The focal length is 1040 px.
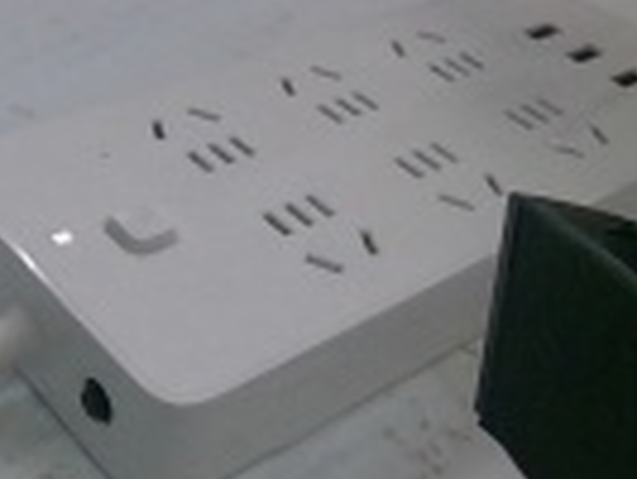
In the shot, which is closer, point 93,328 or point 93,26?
point 93,328

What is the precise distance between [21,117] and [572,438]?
21.8cm

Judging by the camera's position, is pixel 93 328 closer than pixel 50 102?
Yes

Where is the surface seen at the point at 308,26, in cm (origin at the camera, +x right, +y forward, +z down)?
(-0.5, 36.5, -7.2)

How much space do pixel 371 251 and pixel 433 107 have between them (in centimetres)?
6.6

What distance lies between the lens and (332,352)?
0.205 meters

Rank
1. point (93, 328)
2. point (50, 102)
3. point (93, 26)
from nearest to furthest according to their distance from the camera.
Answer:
point (93, 328), point (50, 102), point (93, 26)

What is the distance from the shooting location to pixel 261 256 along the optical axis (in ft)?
0.706

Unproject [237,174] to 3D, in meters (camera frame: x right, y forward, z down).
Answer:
(-0.019, 0.235, -0.014)

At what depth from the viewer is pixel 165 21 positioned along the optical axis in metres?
0.347

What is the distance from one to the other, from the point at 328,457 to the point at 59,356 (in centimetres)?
5.9

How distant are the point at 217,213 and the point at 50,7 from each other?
0.153m

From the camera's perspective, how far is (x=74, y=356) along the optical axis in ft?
0.631

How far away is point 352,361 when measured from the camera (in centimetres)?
21.4

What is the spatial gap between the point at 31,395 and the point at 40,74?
13.0 centimetres

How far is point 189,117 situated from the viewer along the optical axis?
0.818ft

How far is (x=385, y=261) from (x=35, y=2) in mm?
180

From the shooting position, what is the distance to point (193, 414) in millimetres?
182

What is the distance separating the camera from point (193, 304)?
199 millimetres

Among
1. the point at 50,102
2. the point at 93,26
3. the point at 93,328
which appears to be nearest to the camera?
the point at 93,328

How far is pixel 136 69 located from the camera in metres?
0.319

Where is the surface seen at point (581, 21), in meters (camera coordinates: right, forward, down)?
(0.074, 0.335, -0.064)
